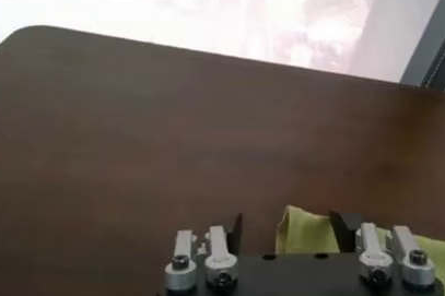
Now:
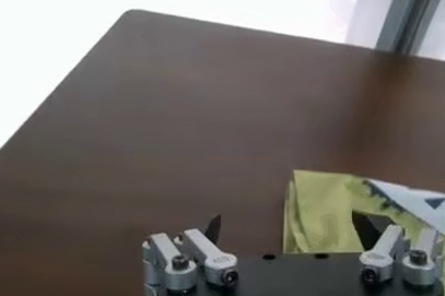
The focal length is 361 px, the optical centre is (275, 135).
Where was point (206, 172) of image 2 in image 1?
out of view
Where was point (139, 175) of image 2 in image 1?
out of view
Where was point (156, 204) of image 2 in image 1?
out of view
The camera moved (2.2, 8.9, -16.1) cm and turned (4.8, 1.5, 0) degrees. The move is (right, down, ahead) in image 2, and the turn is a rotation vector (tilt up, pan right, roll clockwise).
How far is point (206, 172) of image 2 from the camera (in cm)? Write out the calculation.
In image 1: out of view, so can't triangulate
Depth ≈ 33.2 cm
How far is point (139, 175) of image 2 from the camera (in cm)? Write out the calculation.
In image 1: out of view, so can't triangulate
Depth ≈ 31.2 cm
